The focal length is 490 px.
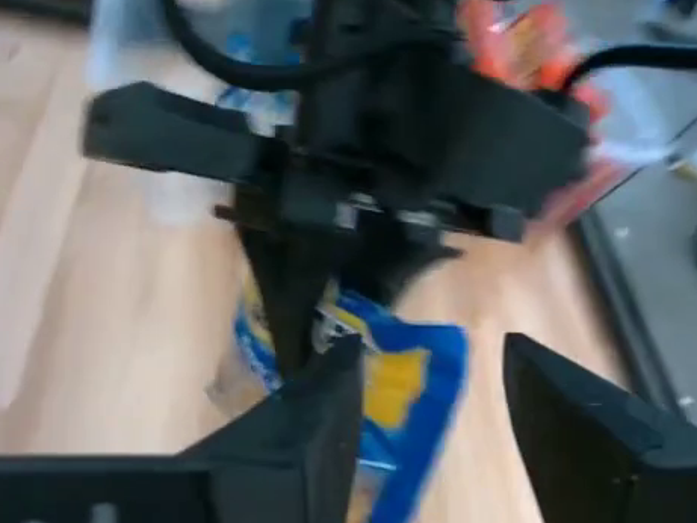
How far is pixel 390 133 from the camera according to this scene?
0.165m

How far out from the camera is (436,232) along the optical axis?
0.201 m

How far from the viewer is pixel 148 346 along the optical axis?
389 mm

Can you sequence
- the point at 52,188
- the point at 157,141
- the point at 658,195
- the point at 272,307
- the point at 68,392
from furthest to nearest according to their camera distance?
1. the point at 658,195
2. the point at 52,188
3. the point at 68,392
4. the point at 272,307
5. the point at 157,141

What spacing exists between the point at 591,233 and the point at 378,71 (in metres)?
0.504

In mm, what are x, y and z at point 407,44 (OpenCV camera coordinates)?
(20, -72, 162)

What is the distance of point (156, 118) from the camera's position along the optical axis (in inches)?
5.40

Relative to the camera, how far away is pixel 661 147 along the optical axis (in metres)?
0.478

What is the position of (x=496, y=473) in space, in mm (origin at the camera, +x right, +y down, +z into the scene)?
(125, 179, 399)

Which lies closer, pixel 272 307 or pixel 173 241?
pixel 272 307

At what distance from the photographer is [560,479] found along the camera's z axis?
0.248 ft

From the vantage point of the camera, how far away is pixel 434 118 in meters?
0.155

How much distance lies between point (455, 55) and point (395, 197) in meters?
0.051

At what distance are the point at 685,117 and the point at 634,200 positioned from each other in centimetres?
108.4

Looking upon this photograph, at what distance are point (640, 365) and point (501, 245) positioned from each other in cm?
19.1

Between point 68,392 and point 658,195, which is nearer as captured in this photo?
point 68,392

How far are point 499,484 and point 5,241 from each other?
1.450 ft

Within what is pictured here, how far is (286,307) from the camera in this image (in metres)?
0.191

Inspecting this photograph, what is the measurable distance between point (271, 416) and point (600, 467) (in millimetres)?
46

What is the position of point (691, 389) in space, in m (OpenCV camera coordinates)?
(1.180, 0.440, 1.571)

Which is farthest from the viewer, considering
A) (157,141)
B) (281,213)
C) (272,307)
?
(272,307)

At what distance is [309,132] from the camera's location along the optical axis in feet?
0.533

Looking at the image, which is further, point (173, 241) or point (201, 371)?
point (173, 241)
